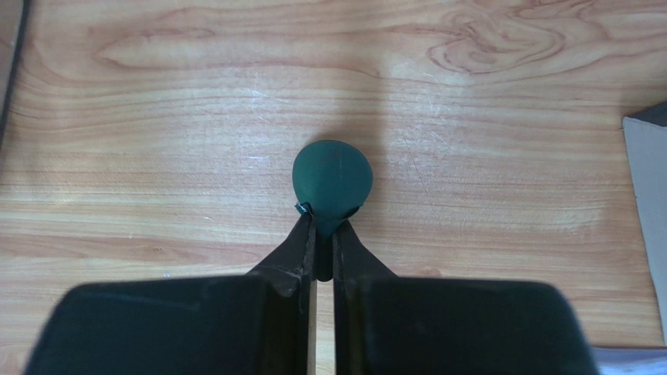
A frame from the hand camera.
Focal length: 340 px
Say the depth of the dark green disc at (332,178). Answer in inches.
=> 5.0in
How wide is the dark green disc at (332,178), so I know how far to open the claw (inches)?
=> 1.3in
